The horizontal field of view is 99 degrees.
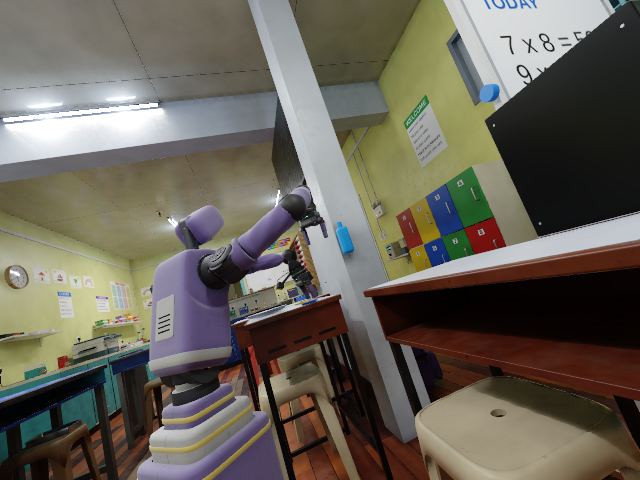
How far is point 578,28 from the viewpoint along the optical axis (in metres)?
1.021

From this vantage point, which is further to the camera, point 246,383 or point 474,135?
point 246,383

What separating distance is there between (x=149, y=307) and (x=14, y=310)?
358.0cm

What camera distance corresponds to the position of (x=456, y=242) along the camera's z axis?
89.93 inches

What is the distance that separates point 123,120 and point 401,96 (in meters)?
2.722

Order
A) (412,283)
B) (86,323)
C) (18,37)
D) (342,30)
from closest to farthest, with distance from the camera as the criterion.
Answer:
(412,283) → (18,37) → (342,30) → (86,323)

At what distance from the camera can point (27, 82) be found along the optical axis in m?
2.053

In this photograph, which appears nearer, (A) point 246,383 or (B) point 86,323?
(A) point 246,383

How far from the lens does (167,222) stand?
533.7 centimetres

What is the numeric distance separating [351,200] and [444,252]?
4.482 feet

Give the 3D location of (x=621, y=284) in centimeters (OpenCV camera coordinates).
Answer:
(53.8, 7.9, 49.0)

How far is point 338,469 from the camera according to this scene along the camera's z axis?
1242mm

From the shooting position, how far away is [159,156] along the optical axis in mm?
2682

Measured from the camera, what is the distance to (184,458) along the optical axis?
611 millimetres

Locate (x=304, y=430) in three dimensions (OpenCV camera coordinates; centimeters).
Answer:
(-9.6, 117.8, 169.6)

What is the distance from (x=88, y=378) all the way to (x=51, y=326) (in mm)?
2759

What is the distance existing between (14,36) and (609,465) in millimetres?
3202

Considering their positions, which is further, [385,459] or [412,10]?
[412,10]

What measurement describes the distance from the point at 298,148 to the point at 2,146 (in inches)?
98.24

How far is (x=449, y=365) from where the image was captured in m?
1.966

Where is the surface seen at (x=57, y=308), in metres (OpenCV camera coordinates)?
(-3.780, 0.986, 3.951)

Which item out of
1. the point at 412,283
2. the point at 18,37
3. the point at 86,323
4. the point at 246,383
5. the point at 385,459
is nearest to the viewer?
the point at 412,283

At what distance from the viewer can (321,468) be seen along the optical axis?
128.6 cm
